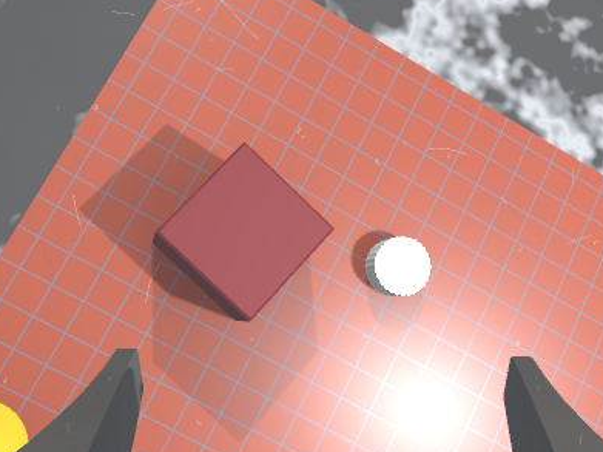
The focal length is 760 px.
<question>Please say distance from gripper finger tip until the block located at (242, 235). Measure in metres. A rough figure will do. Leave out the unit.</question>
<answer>0.14</answer>
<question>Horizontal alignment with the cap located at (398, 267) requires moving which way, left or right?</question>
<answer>right</answer>
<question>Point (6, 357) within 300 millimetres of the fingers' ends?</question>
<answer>Yep</answer>
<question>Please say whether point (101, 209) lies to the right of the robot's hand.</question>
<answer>Nope</answer>
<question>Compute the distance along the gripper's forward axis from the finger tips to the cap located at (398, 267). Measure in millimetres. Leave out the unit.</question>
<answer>157</answer>
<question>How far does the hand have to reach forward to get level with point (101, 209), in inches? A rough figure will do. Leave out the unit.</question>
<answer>6</answer>
